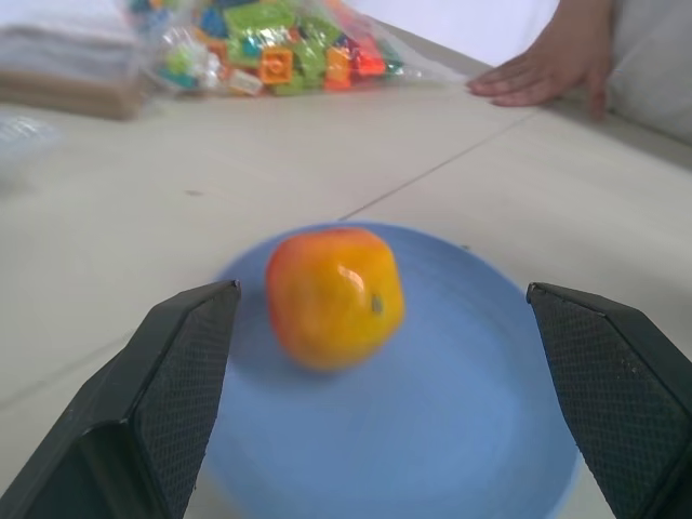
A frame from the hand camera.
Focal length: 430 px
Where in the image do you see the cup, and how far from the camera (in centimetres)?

Cup not found

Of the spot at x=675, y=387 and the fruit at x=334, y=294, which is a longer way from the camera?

The fruit at x=334, y=294

